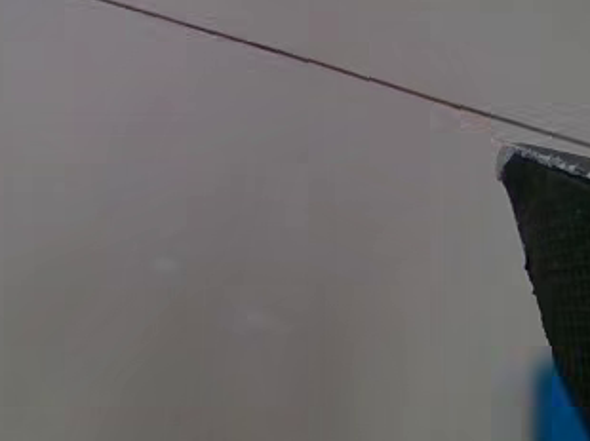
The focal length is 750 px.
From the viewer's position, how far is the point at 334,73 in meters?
0.29

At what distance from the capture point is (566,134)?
0.898ft

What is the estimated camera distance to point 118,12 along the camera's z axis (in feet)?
1.04

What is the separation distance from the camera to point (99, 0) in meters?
0.32

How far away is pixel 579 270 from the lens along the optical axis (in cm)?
9.0

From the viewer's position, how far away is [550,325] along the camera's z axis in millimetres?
98
